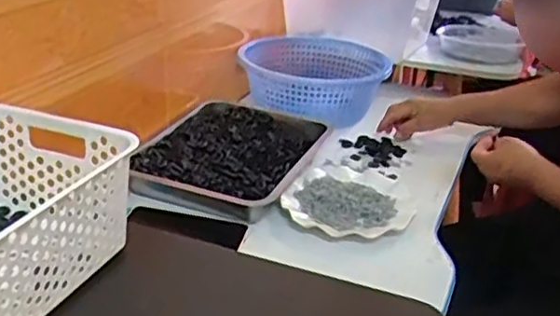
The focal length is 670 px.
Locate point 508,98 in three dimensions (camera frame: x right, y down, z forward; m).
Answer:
(0.375, -0.098, 1.107)

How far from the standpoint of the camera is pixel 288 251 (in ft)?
2.950

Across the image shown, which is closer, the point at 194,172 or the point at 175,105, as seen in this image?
the point at 194,172

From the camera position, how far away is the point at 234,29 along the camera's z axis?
1546mm

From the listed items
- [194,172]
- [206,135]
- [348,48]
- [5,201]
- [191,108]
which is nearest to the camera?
[5,201]

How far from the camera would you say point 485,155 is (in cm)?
93.3

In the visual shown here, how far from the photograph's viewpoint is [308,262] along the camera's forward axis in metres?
0.899

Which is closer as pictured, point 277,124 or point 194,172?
point 194,172

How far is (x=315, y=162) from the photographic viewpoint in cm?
106.9

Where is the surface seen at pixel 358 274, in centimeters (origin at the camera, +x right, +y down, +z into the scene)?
(10.3, 15.3, 88.0)

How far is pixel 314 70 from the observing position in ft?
4.735

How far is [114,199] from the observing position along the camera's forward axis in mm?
611

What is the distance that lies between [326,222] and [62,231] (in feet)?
1.391

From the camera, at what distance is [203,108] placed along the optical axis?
1210mm

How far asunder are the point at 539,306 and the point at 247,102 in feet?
2.067

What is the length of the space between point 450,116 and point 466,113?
27 millimetres

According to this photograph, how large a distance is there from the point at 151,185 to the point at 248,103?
1.188ft

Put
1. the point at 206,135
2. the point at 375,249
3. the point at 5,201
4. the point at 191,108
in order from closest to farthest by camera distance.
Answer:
1. the point at 5,201
2. the point at 375,249
3. the point at 206,135
4. the point at 191,108

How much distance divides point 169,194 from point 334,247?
0.775 ft

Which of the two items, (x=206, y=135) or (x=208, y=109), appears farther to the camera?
(x=208, y=109)

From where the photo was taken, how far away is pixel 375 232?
86.7 cm

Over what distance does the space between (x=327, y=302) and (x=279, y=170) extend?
15.53 inches

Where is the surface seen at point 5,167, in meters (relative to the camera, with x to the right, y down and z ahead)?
(-0.287, 0.010, 0.697)
